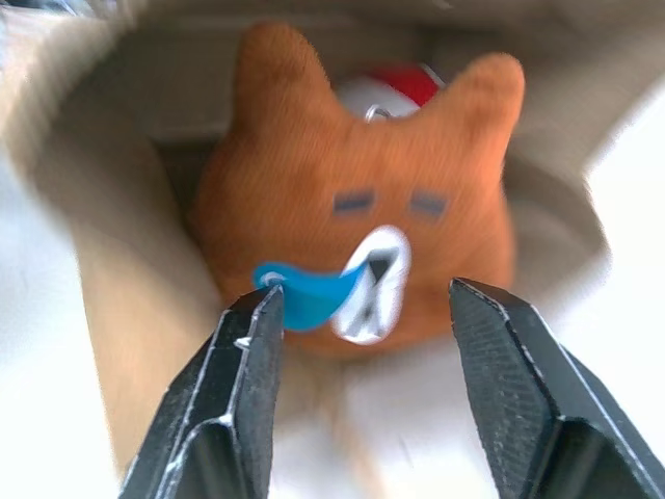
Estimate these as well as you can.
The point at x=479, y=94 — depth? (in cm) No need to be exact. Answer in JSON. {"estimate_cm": 11}
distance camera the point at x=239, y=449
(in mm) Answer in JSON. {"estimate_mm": 63}
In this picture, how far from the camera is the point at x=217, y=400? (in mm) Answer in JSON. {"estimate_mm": 62}
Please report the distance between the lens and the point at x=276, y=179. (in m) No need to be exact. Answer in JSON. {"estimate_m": 0.11}
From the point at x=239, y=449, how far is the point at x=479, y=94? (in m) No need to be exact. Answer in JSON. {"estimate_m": 0.11}
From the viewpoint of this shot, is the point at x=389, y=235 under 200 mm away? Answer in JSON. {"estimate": true}
